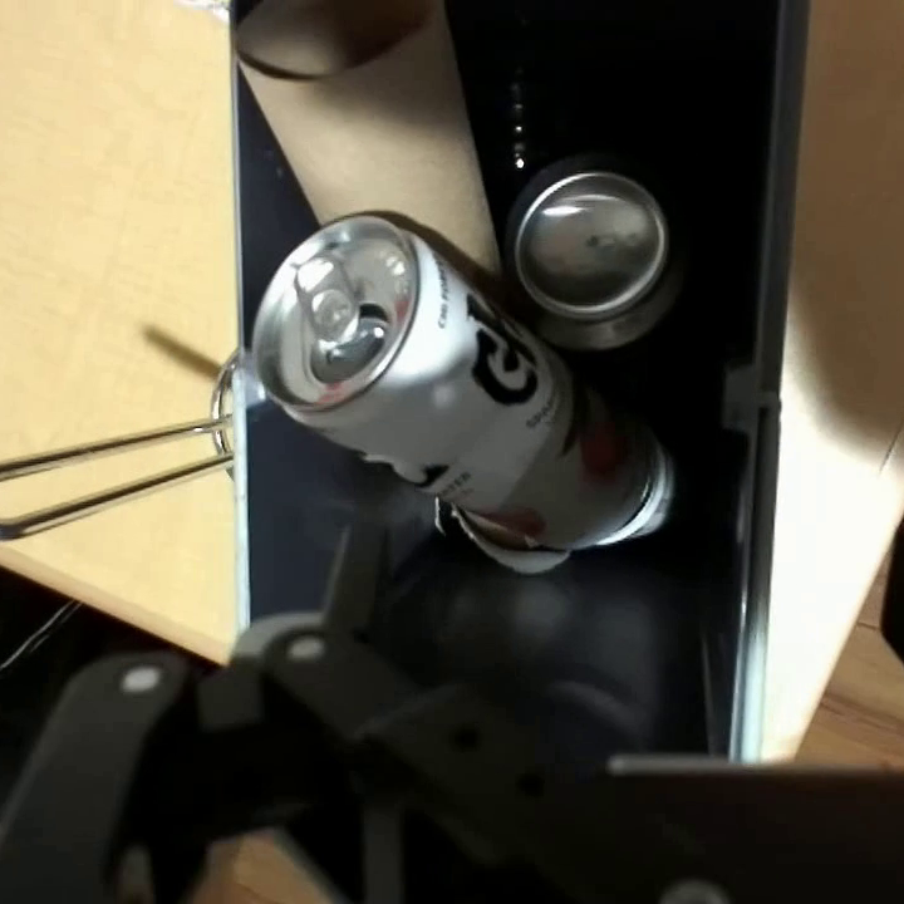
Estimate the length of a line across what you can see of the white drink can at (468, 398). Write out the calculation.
Real size ≈ 5.6 cm
Endpoints: (411, 483), (519, 325)
Size in pixels = sqrt((519 - 411)^2 + (483 - 325)^2) = 191 px
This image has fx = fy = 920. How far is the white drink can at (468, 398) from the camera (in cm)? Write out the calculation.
Depth = focal length * real size / size in pixels = 920 * 5.6 / 191 = 27.0 cm
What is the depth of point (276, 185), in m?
0.244
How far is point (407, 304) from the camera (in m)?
0.224
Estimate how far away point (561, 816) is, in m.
0.079
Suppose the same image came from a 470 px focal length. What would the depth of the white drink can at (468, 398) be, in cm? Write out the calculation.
Depth = focal length * real size / size in pixels = 470 * 5.6 / 191 = 13.8 cm
